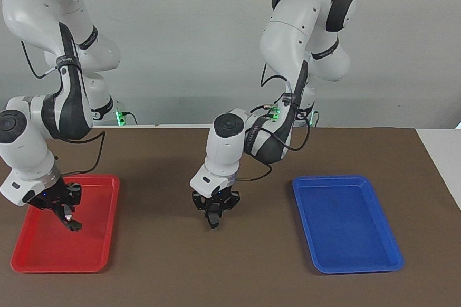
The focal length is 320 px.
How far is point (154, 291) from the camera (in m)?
0.877
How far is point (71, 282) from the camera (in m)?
0.886
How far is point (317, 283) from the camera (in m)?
0.900
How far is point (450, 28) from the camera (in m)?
1.626
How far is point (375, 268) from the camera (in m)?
0.905
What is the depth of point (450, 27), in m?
1.620
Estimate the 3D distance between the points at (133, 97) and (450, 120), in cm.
206.5
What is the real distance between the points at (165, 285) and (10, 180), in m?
0.464
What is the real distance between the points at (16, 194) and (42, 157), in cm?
10.6
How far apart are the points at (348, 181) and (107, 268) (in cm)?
81.7
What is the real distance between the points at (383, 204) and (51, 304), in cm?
102.2
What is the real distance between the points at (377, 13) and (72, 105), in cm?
156.1
